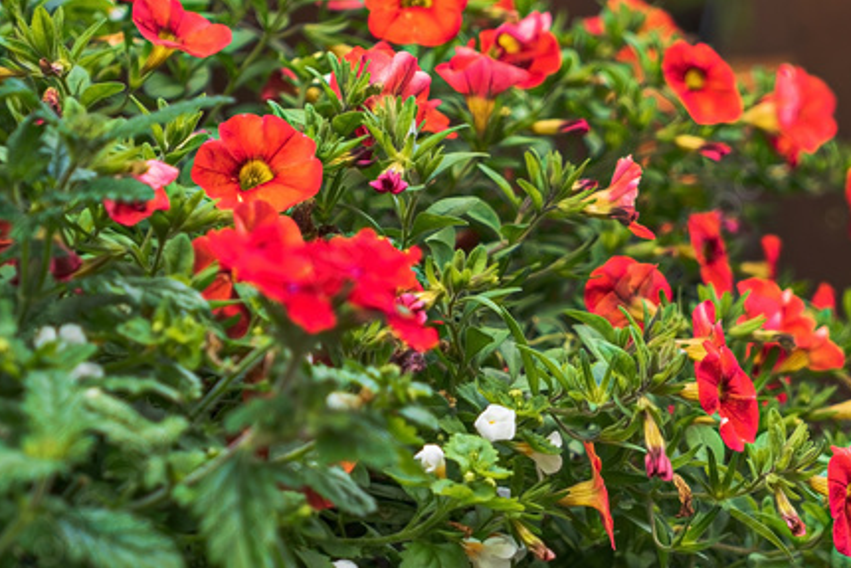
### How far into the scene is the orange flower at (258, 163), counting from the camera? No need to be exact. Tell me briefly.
About 18 inches from the camera.

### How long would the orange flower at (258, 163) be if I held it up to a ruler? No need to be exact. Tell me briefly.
It's about 1 inch long.

